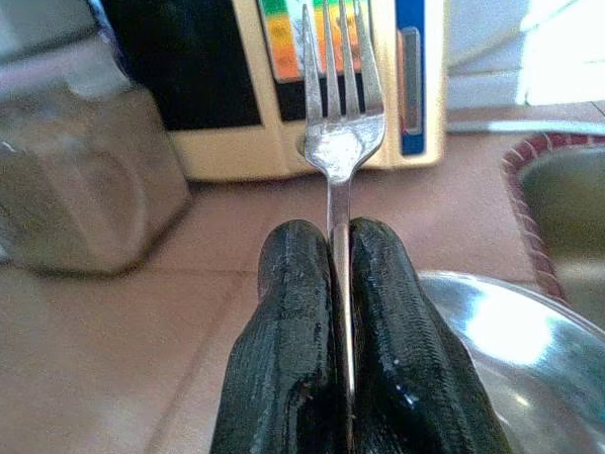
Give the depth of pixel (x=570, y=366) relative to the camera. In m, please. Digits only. 0.161
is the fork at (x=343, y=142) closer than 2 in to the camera No
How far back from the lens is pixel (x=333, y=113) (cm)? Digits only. 12.9
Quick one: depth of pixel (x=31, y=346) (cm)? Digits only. 25.3
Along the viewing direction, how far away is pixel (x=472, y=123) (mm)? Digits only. 377
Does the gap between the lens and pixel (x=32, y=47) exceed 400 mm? No
